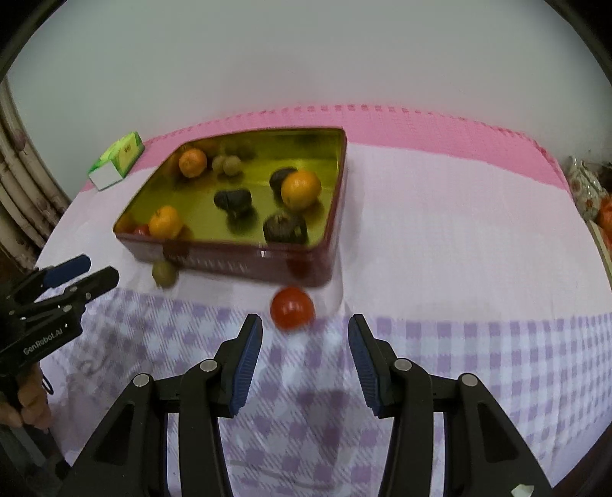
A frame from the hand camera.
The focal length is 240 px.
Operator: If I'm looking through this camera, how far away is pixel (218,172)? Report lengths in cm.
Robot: 29.3 centimetres
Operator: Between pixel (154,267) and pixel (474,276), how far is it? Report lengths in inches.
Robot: 11.7 inches
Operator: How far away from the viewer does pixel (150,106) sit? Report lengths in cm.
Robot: 39.3 centimetres
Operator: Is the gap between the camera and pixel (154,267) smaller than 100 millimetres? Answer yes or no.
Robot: no
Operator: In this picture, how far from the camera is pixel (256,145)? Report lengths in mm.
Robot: 278 millimetres
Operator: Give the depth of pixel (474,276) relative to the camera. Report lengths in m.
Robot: 0.171 metres
